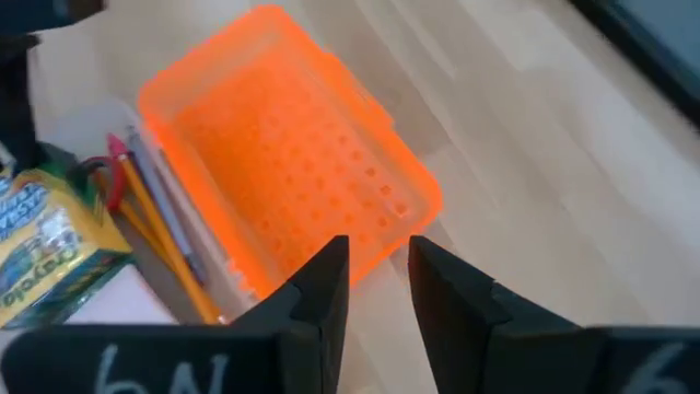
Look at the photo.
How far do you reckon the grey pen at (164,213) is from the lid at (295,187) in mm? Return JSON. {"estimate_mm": 99}
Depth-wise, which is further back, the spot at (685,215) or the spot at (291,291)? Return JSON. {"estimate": "spot at (685,215)"}
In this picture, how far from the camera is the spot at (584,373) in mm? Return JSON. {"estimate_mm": 39}
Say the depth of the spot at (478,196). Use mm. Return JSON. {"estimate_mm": 278}
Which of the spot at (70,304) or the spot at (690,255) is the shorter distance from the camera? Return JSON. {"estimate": "spot at (70,304)"}
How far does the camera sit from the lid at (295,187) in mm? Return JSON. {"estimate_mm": 276}
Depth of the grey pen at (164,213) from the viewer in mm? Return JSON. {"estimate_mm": 261}
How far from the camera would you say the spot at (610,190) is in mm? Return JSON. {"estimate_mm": 282}
